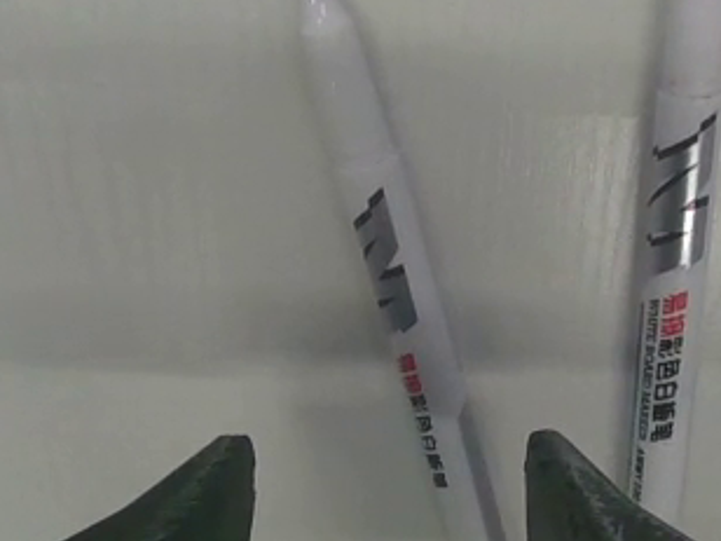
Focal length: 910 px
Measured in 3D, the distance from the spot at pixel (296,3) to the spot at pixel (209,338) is 6.1 cm.
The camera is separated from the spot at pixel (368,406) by 16.8 cm.
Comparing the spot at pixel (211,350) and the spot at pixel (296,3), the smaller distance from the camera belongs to the spot at pixel (296,3).
